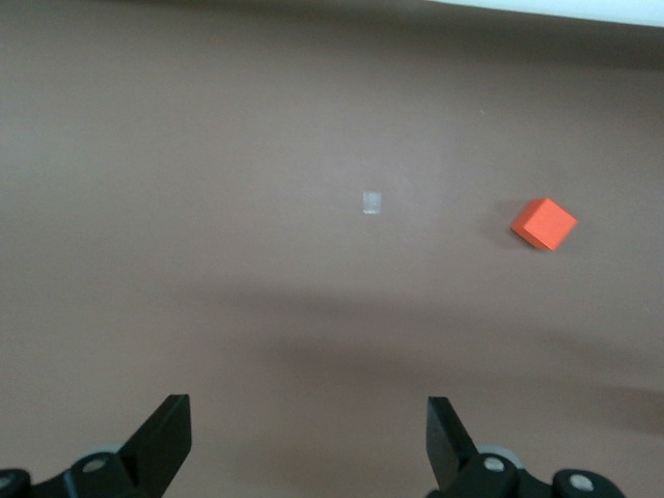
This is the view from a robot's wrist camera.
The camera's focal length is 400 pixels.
Given 45 centimetres, is the point at [191, 75] nearer the camera than that? (yes/no)
No.

Is the camera more than 100 centimetres away from the point at [222, 415]? (yes/no)
No.

Tell me the distance from the viewpoint to the point at [306, 472]. Report lengths in cm.
60.2

Give the depth of the point at [553, 200] relative to the camera. Report lengths in cm.
55.4

how far is the point at [222, 415] from the point at [85, 246] in real life
Report lengths in cm.
32.7

